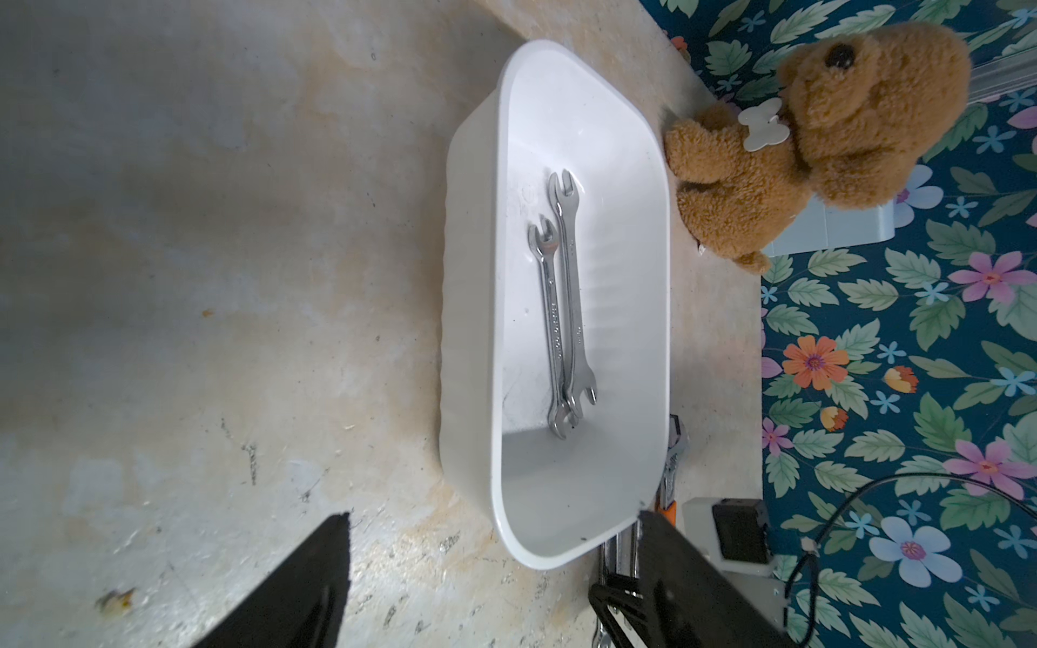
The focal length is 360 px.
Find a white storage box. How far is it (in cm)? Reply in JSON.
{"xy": [559, 493], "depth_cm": 22.8}
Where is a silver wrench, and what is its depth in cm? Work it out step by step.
Position in the image: (563, 196)
Endpoints: (562, 173), (582, 416)
Span in the image = sqrt((582 - 562)^2 + (416 - 173)^2) = 244 px
True span ≈ 17.3 cm
Distance = focal length * true span / span in the image = 360 * 17.3 / 244 = 25.5 cm
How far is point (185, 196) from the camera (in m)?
0.138
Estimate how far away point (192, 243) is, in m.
0.139
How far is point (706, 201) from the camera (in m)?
0.408
